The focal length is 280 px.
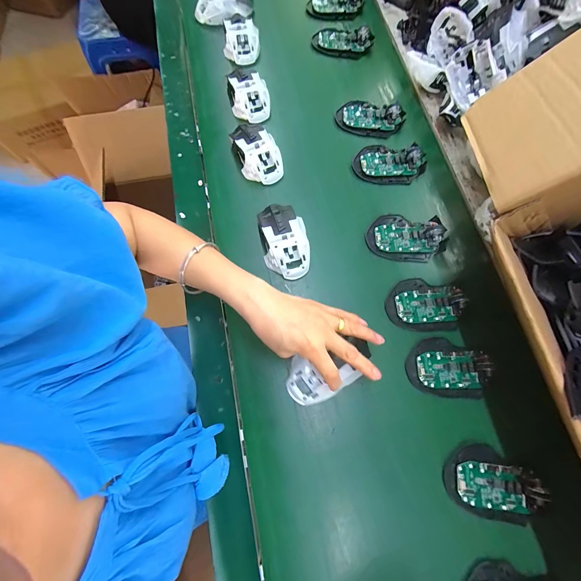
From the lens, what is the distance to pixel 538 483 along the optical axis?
1.055 feet

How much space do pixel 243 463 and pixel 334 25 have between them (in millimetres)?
762

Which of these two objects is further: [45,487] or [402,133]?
[402,133]

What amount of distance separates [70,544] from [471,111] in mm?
532

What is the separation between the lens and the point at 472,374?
36.7 cm

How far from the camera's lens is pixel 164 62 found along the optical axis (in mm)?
502

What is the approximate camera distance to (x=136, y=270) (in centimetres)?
26.7

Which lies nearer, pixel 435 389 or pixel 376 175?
pixel 435 389

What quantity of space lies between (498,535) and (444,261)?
354 mm

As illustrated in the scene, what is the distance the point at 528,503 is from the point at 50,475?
0.46 meters

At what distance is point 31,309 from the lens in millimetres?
161

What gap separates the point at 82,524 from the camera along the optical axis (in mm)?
169

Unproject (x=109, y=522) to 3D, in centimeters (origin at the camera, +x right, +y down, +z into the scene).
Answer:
(-11.8, 15.1, 18.6)

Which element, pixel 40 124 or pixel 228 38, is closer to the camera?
pixel 228 38

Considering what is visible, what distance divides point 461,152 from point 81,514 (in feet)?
2.07

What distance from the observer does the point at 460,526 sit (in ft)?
1.09

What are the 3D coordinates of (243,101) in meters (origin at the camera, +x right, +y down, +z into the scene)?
(-0.078, -0.315, 0.474)

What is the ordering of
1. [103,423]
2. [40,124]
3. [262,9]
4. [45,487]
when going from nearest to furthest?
[45,487] < [103,423] < [262,9] < [40,124]

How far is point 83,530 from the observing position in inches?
6.66

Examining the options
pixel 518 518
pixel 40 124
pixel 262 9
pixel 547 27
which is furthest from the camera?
pixel 40 124

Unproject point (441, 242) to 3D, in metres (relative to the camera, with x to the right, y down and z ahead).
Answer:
(0.225, -0.072, 0.425)

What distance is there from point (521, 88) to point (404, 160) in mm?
161

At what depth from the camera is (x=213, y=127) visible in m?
0.49
